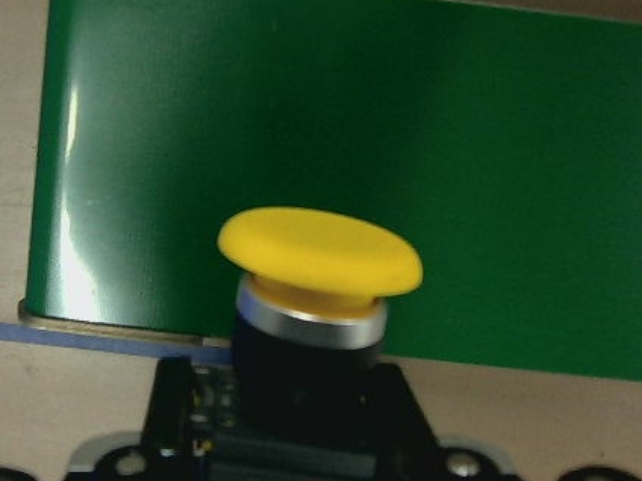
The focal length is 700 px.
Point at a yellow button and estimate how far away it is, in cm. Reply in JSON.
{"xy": [315, 251], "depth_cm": 14.8}
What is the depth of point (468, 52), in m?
0.279
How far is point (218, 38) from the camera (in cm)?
27.8
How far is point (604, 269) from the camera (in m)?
0.294
